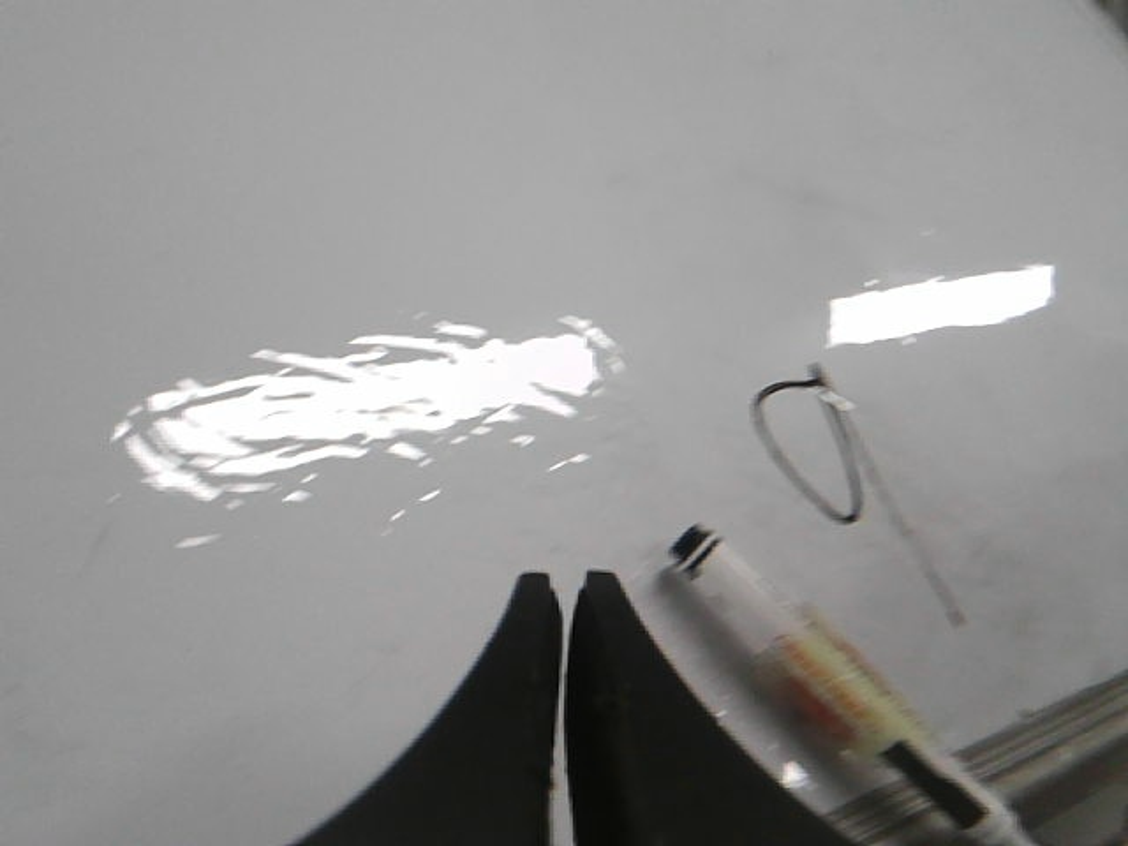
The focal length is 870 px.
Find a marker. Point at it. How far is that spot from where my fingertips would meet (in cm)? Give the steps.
Where the fingertips would meet: pixel (562, 634), depth ≈ 11.6 cm
Marker: pixel (832, 682), depth ≈ 25.0 cm
Ahead = object depth - fingertip depth = 25.0 - 11.6 = 13.4 cm
Right of the fingertips ≈ 7.7 cm
Down from the fingertips ≈ 5.1 cm
Total distance = √(ahead² + right² + down²) = √(13.4² + 7.7² + 5.1²) = 16.3 cm
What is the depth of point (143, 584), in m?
0.213
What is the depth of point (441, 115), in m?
0.329
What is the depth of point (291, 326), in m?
0.260
